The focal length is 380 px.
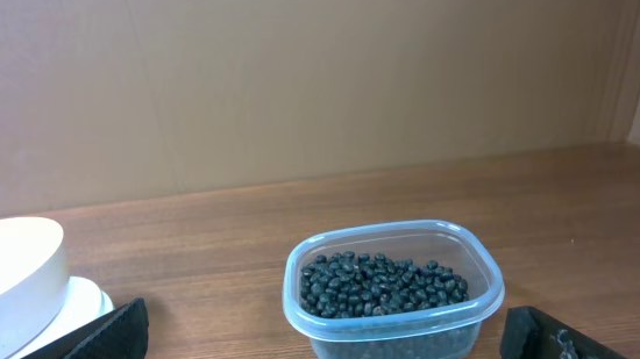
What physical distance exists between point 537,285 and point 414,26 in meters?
0.398

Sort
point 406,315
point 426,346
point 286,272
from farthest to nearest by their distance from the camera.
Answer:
1. point 286,272
2. point 426,346
3. point 406,315

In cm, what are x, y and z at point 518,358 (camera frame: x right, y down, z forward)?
(4.8, 4.4, 8.9)

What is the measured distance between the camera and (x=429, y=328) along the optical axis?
0.238 m

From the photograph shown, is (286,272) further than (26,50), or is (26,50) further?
(26,50)

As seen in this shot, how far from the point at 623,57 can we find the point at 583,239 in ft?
1.259

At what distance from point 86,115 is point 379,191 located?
469mm

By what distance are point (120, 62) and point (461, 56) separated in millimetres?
516

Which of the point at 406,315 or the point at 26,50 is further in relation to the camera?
the point at 26,50

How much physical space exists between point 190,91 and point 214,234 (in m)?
0.230

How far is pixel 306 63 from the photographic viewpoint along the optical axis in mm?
577

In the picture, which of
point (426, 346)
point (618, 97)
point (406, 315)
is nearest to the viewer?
point (406, 315)

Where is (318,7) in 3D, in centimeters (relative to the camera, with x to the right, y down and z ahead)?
(-0.2, -24.8, 54.6)

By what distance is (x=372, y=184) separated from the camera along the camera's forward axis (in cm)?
59.5

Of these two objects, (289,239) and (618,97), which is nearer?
(289,239)

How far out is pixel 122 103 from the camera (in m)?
0.590

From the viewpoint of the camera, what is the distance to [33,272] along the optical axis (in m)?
0.292

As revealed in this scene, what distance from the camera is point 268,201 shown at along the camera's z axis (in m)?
0.581

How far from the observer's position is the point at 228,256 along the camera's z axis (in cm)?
46.0

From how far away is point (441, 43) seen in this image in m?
0.573

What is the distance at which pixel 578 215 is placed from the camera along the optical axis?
447 millimetres

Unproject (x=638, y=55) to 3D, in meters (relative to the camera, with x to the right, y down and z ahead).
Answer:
(0.516, -0.202, 0.592)

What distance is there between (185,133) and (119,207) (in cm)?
16.7
